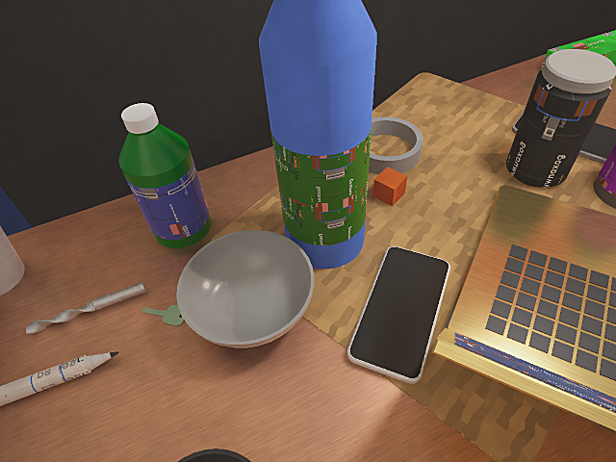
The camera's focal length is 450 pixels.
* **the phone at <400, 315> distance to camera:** 429 mm
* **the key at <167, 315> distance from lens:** 450 mm
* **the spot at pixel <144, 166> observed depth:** 426 mm
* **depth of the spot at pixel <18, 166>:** 784 mm
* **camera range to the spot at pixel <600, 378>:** 375 mm
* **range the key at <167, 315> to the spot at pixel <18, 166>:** 534 mm
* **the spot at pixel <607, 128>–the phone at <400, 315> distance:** 414 mm
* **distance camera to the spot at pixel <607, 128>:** 596 mm
